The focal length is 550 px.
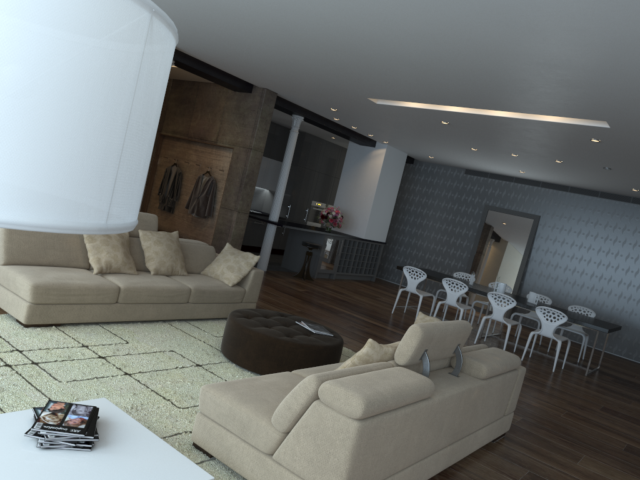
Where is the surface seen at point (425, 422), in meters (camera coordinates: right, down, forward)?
(0.57, 0.99, 3.01)

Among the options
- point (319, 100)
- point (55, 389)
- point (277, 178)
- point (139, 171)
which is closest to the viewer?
point (139, 171)

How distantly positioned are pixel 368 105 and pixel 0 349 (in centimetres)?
581

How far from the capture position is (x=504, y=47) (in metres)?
4.33

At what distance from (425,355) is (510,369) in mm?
1196

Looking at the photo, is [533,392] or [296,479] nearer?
[296,479]

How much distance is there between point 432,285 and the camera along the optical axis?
505 inches

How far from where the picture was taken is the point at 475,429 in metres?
3.77

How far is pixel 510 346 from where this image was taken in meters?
8.68

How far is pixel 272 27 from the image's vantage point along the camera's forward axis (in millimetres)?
5299

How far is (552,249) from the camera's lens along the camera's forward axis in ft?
37.2

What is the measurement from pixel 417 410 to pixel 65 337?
2810mm

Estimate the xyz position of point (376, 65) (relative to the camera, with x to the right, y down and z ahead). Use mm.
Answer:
(586, -1810, 5744)

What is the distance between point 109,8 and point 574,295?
11.6 meters

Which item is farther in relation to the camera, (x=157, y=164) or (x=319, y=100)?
(x=157, y=164)

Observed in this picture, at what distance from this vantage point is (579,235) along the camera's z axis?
36.3 ft

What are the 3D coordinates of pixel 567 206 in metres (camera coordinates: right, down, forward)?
(5.01, -0.68, 11.24)

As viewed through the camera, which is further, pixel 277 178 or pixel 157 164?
pixel 277 178

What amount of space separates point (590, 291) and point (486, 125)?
527 centimetres

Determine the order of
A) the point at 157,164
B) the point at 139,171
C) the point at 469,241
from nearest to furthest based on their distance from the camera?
the point at 139,171 → the point at 157,164 → the point at 469,241

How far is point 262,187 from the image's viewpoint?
12934 millimetres

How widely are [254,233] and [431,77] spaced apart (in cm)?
742

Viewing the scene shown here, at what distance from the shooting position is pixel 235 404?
2867 millimetres
